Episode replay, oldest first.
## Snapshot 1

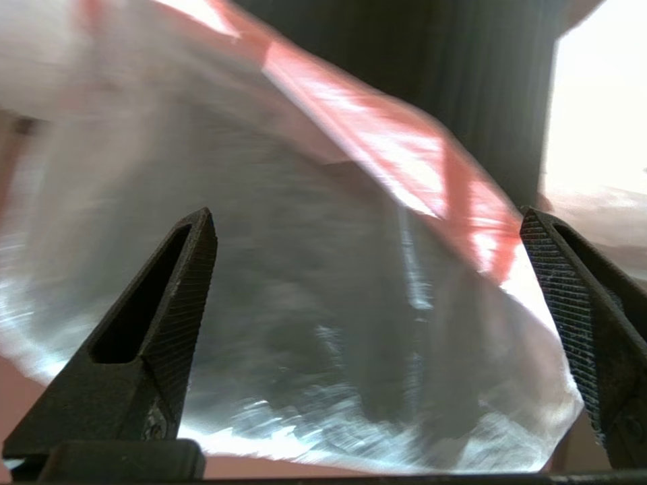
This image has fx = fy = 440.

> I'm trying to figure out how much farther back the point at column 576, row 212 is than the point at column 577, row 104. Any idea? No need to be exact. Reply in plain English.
About 9 in further away.
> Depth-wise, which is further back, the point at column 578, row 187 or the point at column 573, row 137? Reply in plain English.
That's the point at column 578, row 187.
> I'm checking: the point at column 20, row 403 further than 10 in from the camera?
Yep
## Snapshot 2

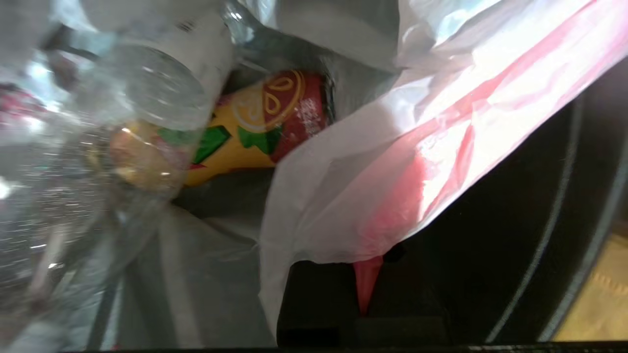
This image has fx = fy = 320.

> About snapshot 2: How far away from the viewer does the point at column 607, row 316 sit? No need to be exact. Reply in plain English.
Approximately 12 in.
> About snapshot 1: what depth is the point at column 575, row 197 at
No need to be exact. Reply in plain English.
24 in from the camera.
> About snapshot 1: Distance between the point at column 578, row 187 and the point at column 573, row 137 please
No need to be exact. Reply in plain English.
Best guess: 5 in.
